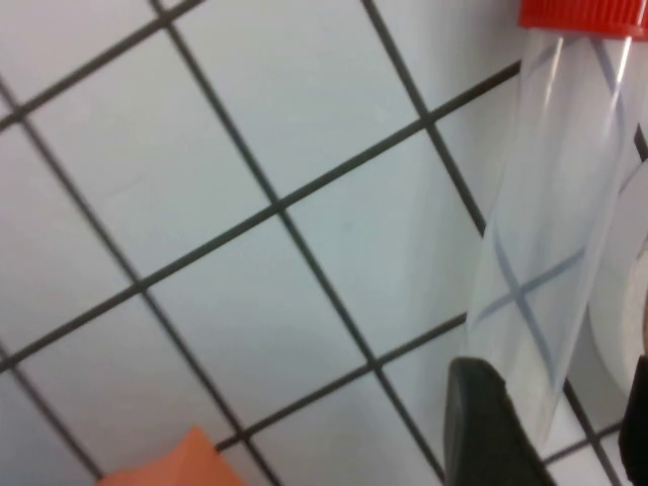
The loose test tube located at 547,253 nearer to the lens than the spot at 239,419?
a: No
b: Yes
b
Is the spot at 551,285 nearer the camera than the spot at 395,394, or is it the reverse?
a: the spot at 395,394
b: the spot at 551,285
b
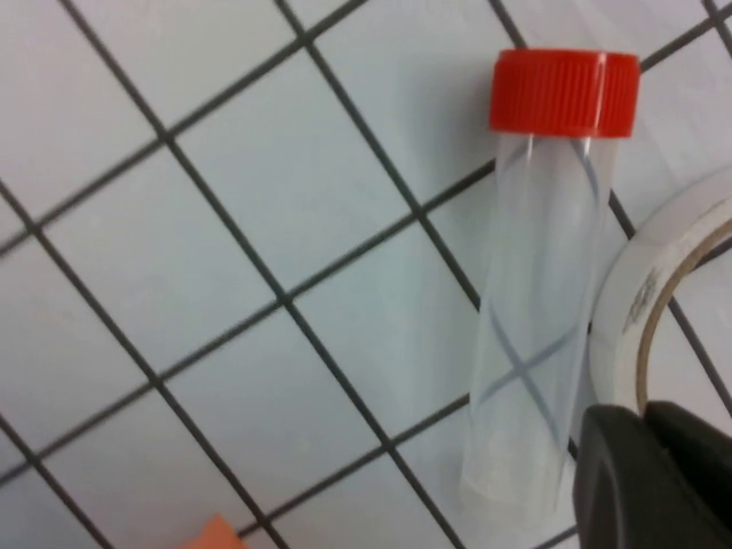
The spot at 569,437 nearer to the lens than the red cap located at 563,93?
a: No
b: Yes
a
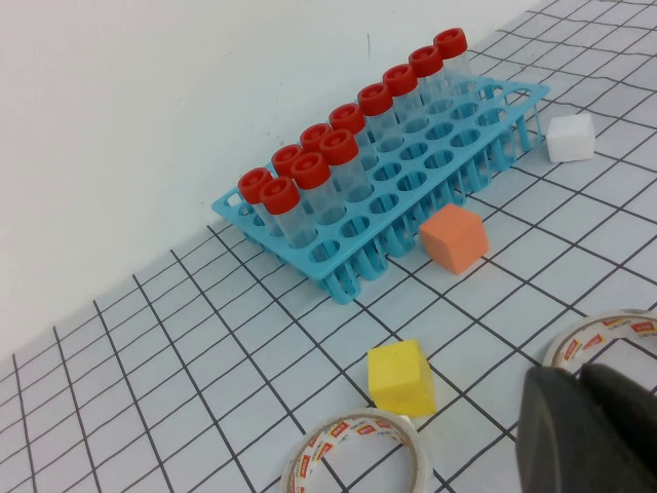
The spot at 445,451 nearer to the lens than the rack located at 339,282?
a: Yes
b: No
a
